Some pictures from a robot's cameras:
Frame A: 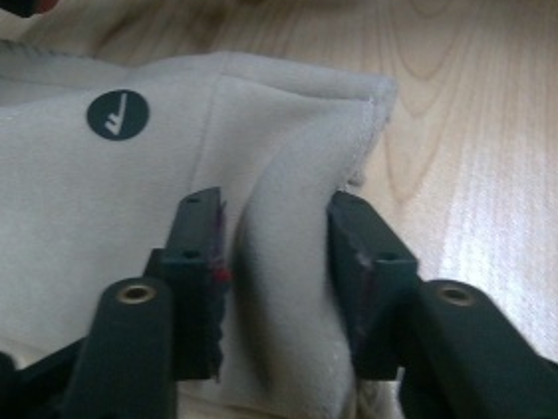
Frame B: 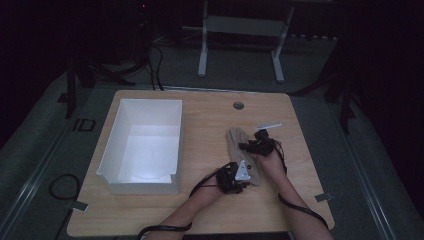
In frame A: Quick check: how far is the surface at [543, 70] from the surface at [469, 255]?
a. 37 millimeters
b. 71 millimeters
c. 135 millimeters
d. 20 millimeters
b.
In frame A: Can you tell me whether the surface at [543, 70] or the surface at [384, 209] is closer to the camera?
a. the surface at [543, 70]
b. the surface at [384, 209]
b.
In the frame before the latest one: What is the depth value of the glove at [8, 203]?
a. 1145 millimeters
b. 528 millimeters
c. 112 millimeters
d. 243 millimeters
c.
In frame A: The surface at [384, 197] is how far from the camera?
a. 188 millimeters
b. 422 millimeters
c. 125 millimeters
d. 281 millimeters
c.
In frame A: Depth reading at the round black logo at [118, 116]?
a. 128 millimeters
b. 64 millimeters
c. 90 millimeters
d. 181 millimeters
a.
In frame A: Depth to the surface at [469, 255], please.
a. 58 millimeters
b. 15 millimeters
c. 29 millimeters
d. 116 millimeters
d.
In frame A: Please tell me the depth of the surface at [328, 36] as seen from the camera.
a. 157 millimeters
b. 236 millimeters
a.
